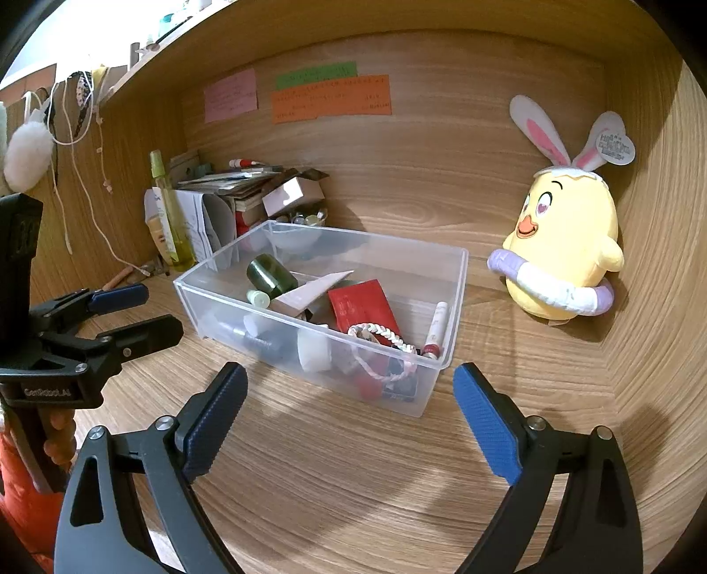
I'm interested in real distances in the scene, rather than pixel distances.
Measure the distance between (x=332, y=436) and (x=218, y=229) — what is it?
33.9cm

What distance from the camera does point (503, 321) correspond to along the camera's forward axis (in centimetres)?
27.6

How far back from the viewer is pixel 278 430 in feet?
0.625

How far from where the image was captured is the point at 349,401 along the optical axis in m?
0.213

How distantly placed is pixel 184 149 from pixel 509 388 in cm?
72.1

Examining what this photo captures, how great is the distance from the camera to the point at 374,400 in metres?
0.201

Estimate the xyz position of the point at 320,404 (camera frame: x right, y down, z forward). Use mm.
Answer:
(-23, 91, 211)

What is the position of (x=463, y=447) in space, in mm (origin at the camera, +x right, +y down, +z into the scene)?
(85, 114, 167)

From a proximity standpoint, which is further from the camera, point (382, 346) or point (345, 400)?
point (345, 400)

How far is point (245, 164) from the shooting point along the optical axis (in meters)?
0.439

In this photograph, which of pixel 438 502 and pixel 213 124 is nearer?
pixel 438 502

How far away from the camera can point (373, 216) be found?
427 mm

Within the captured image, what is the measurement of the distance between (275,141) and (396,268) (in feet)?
1.042

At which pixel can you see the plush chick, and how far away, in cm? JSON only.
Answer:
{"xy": [561, 251], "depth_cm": 19.8}

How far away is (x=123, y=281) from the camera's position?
1.348ft

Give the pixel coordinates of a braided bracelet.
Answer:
[382,333]

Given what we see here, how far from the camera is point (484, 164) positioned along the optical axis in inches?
12.28

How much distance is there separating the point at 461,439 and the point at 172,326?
21.1 centimetres
